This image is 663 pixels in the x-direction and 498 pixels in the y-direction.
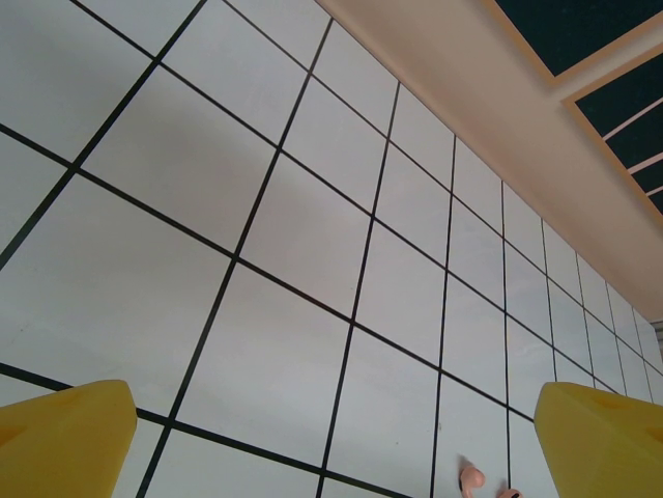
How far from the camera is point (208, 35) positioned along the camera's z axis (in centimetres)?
30.5

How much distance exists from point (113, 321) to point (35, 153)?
0.309ft

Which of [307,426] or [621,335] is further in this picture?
[621,335]

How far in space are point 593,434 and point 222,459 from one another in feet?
0.623

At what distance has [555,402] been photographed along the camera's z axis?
0.086 m

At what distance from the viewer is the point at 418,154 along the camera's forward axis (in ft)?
1.428

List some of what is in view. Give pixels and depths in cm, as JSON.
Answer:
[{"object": "pinkish earbud", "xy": [471, 479], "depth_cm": 31.1}]

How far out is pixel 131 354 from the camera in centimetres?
20.3

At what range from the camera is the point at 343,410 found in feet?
0.888

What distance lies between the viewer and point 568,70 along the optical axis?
17.67 inches

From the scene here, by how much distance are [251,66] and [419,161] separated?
0.198 meters

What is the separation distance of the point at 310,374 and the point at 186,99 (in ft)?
0.656

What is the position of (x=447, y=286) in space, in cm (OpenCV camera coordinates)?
(11.2, 3.4, 38.9)

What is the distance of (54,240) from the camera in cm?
19.8

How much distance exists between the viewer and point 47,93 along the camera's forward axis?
8.62 inches

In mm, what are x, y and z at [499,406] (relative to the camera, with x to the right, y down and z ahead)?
(159, 144, 380)

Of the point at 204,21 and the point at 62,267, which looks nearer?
the point at 62,267

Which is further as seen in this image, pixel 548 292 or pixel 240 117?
pixel 548 292
